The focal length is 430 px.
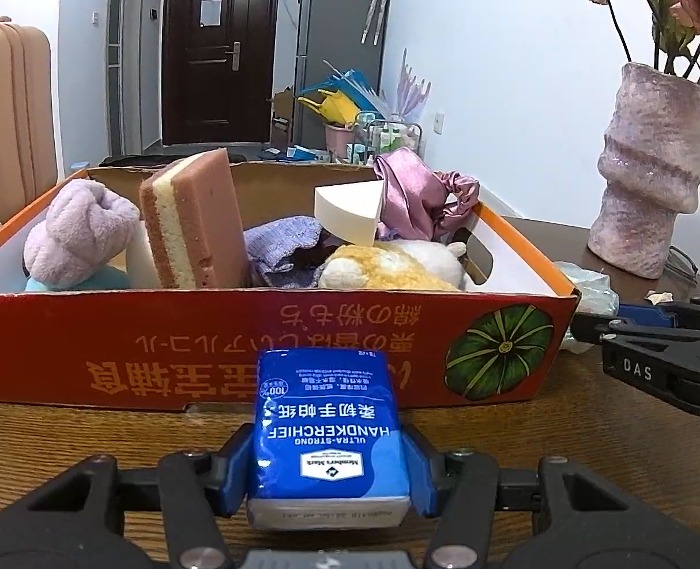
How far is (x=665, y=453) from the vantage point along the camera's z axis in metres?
0.194

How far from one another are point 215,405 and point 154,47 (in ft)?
15.097

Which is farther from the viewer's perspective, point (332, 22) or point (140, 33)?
point (140, 33)

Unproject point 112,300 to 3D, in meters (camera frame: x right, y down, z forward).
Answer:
(-0.095, 0.005, 0.154)

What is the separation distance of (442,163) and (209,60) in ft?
11.190

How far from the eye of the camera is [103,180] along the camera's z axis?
1.102 ft

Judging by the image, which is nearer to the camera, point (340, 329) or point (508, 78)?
point (340, 329)

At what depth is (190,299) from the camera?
6.30 inches

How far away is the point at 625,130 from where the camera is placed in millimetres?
389

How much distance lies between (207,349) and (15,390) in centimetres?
11.7

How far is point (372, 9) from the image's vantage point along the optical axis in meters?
2.411

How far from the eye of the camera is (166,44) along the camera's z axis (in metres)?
3.703

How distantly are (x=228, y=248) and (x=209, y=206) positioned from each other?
0.099ft

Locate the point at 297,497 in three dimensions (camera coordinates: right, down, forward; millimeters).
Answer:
(-15, 62, 116)

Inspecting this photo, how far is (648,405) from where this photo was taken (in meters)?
0.232

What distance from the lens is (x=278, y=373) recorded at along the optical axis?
16.0 centimetres

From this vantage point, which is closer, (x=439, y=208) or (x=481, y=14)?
(x=439, y=208)

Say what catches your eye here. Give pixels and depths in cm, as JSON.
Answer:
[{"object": "pink sponge", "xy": [194, 225], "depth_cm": 19.8}, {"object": "orange cardboard box", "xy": [217, 346], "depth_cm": 17.3}, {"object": "blue handkerchief pack", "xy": [329, 403], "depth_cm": 14.6}, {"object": "lilac plush", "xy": [72, 231], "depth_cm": 18.3}]
